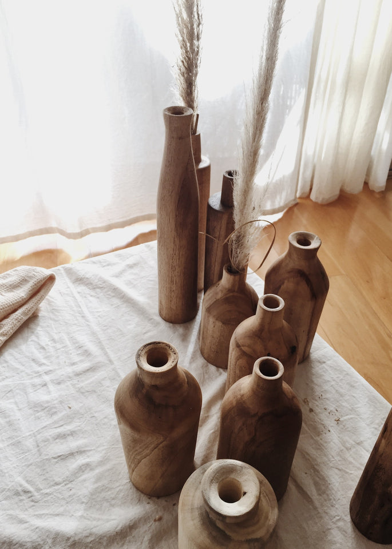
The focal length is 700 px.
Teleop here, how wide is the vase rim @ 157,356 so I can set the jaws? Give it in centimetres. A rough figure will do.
5
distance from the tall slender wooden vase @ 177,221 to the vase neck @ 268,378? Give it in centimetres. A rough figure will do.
35
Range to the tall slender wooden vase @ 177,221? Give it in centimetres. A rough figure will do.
109
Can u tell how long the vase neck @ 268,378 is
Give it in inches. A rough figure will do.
2
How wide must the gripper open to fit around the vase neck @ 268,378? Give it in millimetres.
37
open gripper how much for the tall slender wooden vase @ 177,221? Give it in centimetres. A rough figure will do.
6
